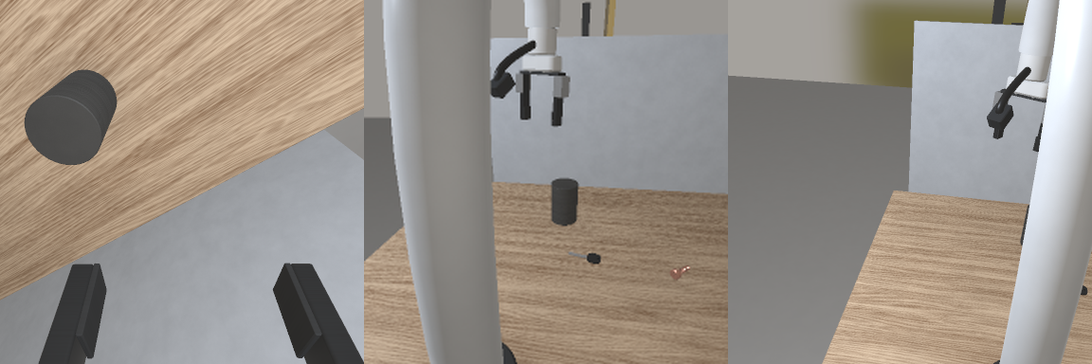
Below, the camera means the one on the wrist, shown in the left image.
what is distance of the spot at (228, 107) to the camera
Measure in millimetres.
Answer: 263 millimetres
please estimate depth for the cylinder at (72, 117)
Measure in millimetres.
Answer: 174 millimetres
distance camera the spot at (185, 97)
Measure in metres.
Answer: 0.254 metres
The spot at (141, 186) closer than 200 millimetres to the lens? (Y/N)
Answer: N
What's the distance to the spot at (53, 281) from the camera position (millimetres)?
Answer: 1052 millimetres
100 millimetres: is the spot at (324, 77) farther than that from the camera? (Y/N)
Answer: Y
